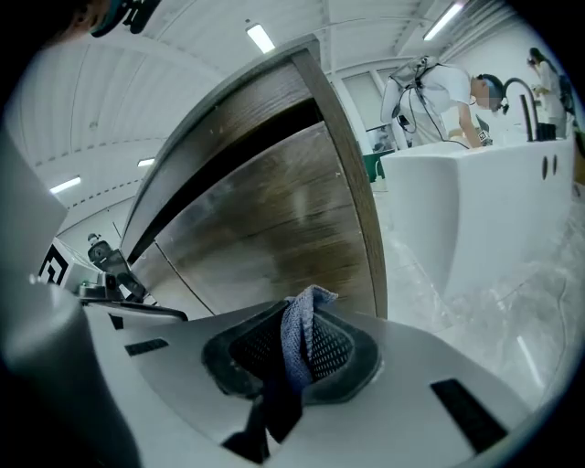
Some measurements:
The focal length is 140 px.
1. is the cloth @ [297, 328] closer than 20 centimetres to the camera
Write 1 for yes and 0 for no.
1
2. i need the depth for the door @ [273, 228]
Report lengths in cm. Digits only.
15.6
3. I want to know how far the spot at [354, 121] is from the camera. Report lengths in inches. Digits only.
102.4
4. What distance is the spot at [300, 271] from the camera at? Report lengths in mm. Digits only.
175
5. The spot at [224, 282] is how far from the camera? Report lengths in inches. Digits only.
8.8
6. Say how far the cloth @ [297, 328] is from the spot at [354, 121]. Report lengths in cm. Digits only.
401.1
